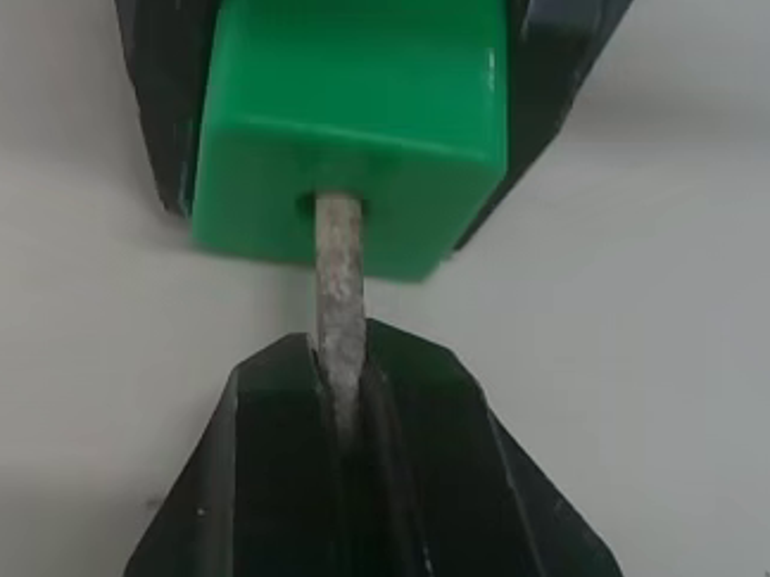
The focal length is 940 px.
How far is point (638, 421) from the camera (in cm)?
9.7
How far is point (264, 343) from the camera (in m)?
0.10
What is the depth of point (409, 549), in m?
0.06
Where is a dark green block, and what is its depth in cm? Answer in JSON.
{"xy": [355, 86], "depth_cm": 7.9}
